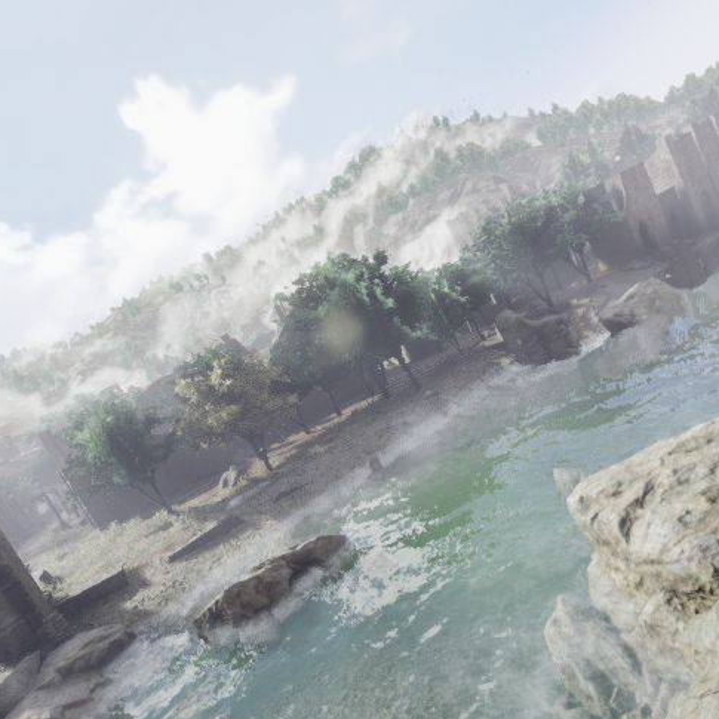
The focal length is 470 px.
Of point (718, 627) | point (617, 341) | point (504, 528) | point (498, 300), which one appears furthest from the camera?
point (498, 300)

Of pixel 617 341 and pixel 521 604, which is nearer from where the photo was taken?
pixel 521 604

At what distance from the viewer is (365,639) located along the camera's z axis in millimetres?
13902

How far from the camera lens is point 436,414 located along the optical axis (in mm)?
31697

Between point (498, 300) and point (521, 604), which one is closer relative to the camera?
point (521, 604)

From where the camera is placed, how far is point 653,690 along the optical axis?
832 centimetres

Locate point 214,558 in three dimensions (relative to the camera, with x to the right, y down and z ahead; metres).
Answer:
(-7.05, 9.77, 23.05)

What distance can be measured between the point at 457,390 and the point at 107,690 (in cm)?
2647

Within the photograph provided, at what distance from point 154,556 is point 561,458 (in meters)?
21.0

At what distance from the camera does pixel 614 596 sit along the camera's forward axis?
9.93m

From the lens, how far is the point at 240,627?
51.6 feet

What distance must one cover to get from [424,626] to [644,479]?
7.56 meters

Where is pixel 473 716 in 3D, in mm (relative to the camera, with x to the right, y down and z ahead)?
(2533, 7909, 10086)

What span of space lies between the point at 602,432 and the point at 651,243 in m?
49.4

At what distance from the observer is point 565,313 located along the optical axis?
44450 millimetres

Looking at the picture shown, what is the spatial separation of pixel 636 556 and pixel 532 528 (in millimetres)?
7443

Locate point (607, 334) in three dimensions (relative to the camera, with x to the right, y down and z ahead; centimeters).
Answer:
(1998, -192, 3759)

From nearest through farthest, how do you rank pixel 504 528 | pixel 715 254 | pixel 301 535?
pixel 504 528, pixel 301 535, pixel 715 254

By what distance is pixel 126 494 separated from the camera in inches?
1515

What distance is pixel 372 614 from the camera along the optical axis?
587 inches

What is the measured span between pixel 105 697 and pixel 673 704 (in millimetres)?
16772

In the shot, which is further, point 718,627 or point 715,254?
point 715,254

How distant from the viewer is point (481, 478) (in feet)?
70.9
